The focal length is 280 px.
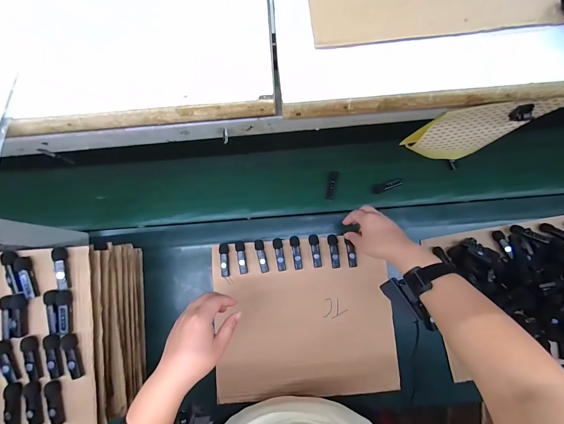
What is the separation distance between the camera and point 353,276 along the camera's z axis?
0.56m

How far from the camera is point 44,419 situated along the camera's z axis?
0.42m

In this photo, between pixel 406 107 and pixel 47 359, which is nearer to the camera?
pixel 406 107

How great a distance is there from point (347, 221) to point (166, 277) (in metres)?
0.41

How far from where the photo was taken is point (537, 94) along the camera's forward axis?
0.20 meters

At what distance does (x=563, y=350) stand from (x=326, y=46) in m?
0.75

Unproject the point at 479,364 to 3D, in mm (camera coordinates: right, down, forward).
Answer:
(223, 172, 317)

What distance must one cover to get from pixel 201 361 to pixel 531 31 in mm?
446

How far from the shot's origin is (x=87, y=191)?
2.437 feet

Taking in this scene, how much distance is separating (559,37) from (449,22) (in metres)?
0.08

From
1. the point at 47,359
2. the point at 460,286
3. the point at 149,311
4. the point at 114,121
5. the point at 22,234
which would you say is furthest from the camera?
the point at 149,311

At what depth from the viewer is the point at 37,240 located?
49.6cm

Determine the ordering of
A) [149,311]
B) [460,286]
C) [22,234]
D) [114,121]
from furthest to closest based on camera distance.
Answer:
[149,311], [22,234], [460,286], [114,121]

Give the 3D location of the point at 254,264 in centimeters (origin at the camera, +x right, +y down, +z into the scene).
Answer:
(-5.6, 10.5, 56.4)

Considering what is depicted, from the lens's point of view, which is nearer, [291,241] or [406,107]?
[406,107]

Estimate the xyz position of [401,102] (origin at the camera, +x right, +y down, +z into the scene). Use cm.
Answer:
(8.4, -7.6, 19.6)

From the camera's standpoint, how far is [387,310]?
54.4cm

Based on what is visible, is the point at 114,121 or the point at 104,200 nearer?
the point at 114,121

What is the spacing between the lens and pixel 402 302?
431 mm

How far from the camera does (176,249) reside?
63.1cm

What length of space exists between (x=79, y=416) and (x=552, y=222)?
95.9 cm

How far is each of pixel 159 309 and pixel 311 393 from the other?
1.165 feet

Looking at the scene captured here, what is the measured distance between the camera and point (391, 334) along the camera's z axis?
54.0 centimetres
